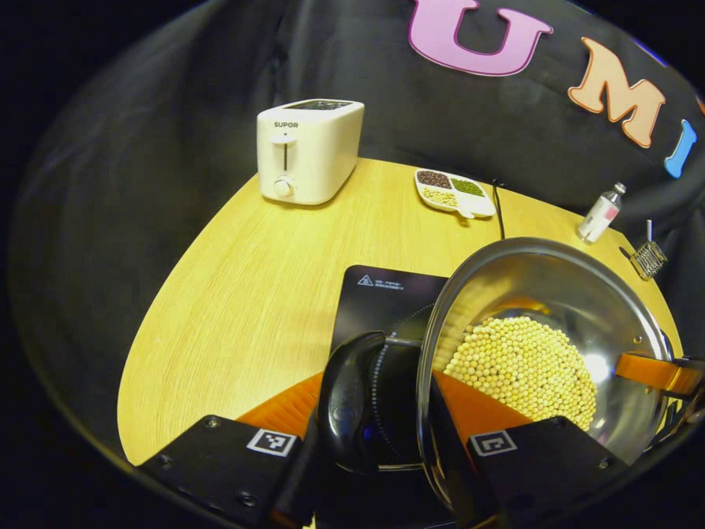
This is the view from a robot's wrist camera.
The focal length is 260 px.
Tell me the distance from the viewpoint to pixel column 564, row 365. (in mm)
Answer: 152 mm from the camera.
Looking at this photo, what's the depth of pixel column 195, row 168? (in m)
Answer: 0.382 m, roughly.
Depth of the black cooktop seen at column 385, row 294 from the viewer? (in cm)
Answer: Approximately 22.2 cm.
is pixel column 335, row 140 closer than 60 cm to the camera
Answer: Yep
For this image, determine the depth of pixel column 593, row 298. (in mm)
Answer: 159 mm.
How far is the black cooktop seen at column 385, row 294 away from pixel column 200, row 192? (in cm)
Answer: My estimate is 43.9 cm.
